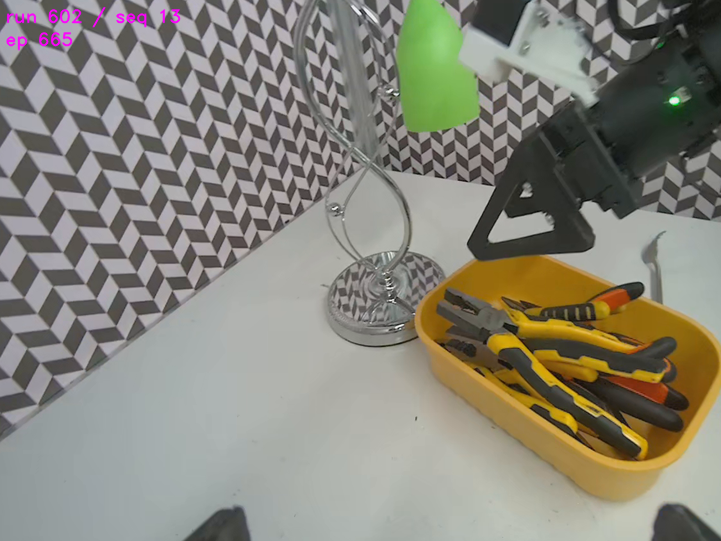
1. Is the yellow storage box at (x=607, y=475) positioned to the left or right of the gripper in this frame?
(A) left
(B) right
B
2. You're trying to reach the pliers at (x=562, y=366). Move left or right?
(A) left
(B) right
B
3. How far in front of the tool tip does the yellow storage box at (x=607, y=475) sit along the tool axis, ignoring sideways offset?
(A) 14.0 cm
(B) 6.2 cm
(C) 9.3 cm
A
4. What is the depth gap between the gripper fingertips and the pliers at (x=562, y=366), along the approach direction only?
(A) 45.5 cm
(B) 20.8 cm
B
